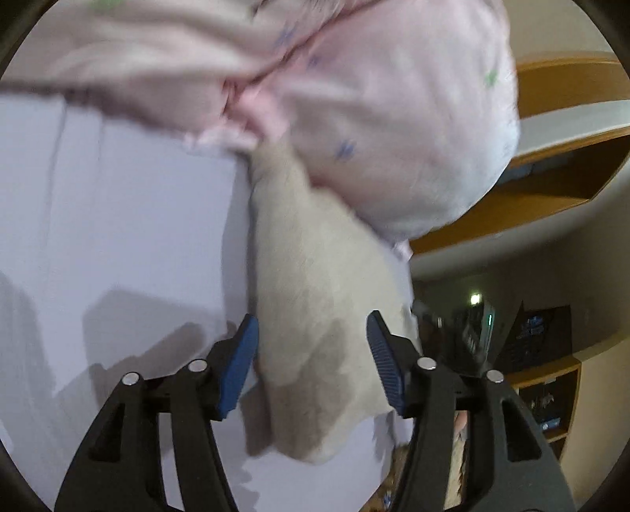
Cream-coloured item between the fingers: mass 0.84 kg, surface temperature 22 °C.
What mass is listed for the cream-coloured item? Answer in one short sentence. Its listed mass is 0.84 kg.
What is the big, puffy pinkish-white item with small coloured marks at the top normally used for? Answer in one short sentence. It looks like bedding, which is normally used for comfort or warmth while resting.
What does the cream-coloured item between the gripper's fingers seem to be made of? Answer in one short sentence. It seems to be made of soft fabric.
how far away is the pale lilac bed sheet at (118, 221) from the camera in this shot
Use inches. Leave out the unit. 3.9
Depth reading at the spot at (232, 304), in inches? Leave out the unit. 6.1
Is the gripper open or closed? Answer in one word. Open
